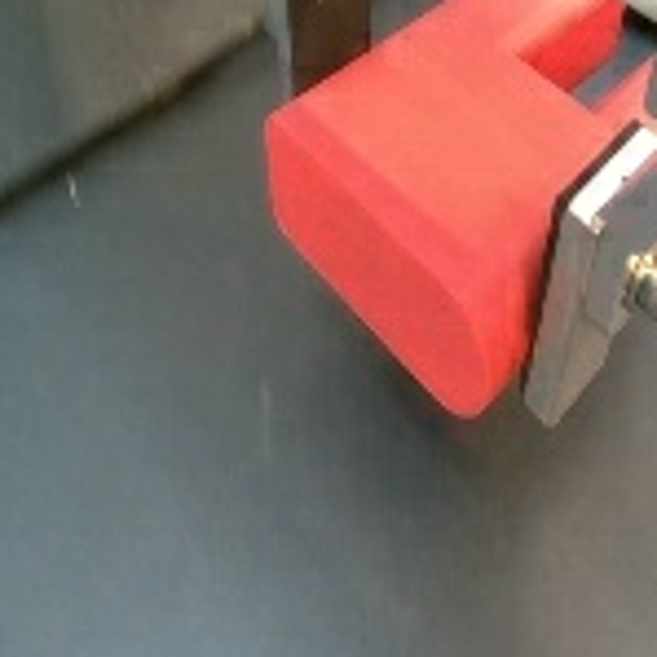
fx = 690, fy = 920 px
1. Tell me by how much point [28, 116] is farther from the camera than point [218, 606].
The extra depth of point [28, 116] over point [218, 606] is 0.060 m.
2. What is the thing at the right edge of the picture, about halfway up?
A grey metal-looking part with a brass-coloured fitting
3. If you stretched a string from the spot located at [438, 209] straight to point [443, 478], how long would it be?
Measured in 3D, the distance from the spot located at [438, 209] to point [443, 478] is 0.051 m.
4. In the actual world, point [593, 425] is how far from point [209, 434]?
The 3D distance between point [593, 425] and point [209, 434] comes to 0.093 m.
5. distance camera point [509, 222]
Judging by eye, point [509, 222] is 0.129 m from the camera.
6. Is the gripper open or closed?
It isn't clear from this view whether the gripper is open or closed.
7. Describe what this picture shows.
A chunky red object with rounded edges sits next to a grey metallic part above a plain dark grey surface, with a blurry dark shape in the top left corner.
